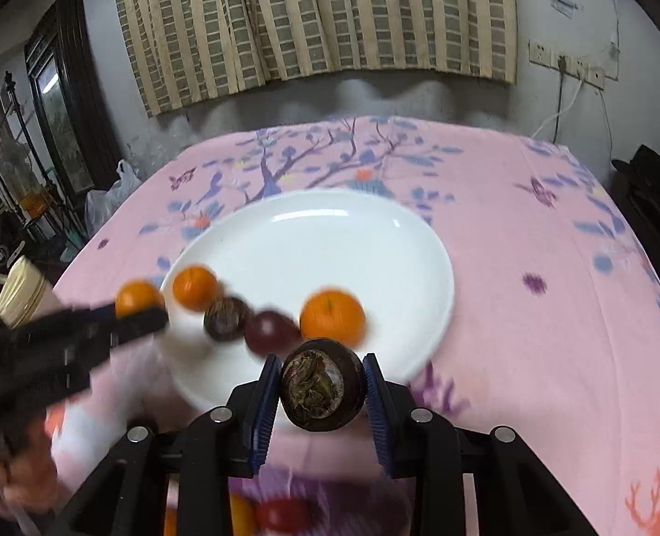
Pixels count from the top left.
depth check: the spot at x=435, y=58 vs the dark brown wrinkled fruit at x=320, y=384, which is farther
Answer in a sentence.
Of the spot at x=435, y=58 and the dark brown wrinkled fruit at x=320, y=384, the one sitting further away is the spot at x=435, y=58.
In this photo, does the spot at x=149, y=321 lie less than 31cm from the point the shot was taken from? Write 1 for yes and 0 for no.
1
The spot at x=124, y=157 is how far from the camera? Report lengths in cm. No need to be exact. Answer in a sentence.
The range from the camera to the spot at x=124, y=157 is 124cm.
